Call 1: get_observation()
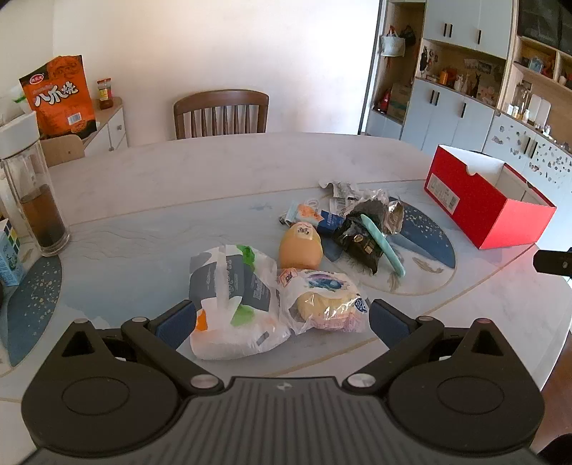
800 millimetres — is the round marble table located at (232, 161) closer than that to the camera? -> yes
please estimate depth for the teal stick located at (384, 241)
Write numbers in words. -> three hundred twenty-seven millimetres
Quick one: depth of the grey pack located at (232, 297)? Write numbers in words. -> two hundred thirty millimetres
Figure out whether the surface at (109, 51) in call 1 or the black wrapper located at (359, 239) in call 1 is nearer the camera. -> the black wrapper located at (359, 239) in call 1
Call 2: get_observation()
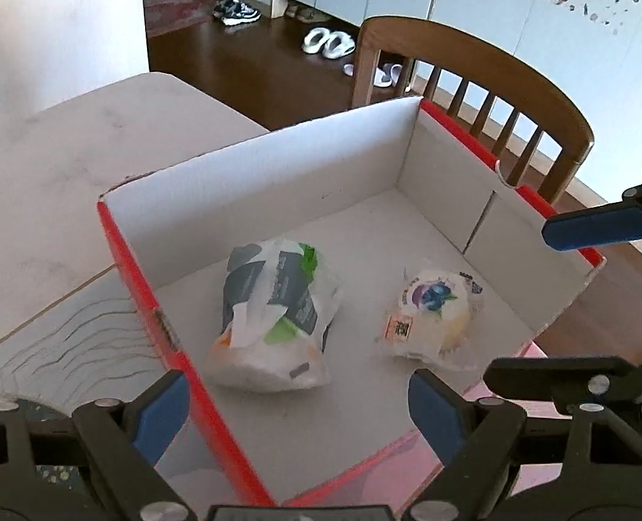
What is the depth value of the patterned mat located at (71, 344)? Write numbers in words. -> three hundred eight millimetres
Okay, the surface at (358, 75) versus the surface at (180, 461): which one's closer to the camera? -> the surface at (180, 461)
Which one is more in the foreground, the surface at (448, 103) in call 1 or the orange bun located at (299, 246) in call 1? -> the orange bun located at (299, 246) in call 1
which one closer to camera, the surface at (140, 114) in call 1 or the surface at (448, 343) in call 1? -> the surface at (448, 343) in call 1
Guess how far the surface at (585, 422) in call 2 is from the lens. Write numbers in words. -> eighty-one millimetres
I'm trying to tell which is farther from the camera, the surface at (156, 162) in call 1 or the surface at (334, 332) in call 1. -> the surface at (156, 162) in call 1
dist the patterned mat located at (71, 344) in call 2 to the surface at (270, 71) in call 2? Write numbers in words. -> one thousand nine hundred ninety-six millimetres
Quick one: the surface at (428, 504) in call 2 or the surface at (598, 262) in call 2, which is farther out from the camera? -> the surface at (598, 262) in call 2
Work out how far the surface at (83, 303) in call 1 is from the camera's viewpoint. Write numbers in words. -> two hundred thirty-eight millimetres
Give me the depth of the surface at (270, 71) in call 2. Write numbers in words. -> two thousand fifty-four millimetres
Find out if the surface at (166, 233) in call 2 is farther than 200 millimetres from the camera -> yes
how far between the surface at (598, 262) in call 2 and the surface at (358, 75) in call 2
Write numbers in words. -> six hundred twenty-eight millimetres
